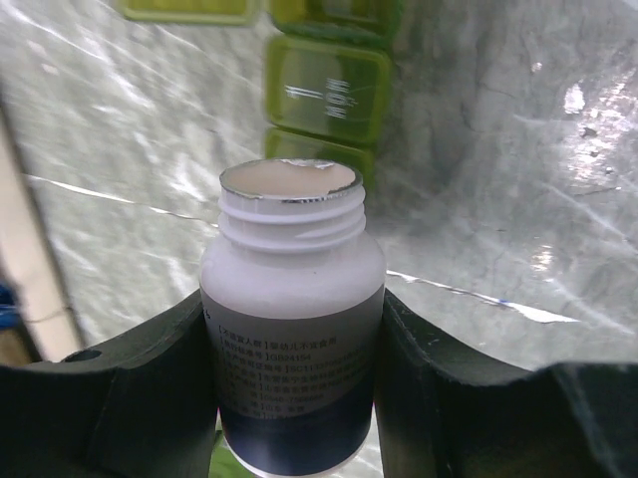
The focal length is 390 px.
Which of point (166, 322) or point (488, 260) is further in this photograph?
point (488, 260)

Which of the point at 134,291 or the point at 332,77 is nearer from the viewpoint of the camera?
the point at 332,77

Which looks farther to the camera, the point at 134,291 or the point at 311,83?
the point at 134,291

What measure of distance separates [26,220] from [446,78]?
0.27 m

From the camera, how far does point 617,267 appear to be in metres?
0.14

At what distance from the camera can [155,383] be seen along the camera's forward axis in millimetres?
76

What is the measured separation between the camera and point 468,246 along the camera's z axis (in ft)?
0.52

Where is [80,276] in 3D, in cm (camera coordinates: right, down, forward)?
(-17.8, 2.6, 29.1)

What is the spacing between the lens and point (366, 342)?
99mm

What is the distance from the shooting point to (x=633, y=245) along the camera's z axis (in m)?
0.13

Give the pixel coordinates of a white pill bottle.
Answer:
(291, 290)

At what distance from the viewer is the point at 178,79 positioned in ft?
0.55

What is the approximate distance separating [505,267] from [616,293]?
0.04 m

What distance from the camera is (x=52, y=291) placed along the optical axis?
296 mm

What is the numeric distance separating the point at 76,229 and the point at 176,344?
218 mm

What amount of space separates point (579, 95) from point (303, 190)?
9.2 centimetres

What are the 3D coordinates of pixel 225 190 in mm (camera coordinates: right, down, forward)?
(-21, -11, 87)

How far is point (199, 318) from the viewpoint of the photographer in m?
0.10
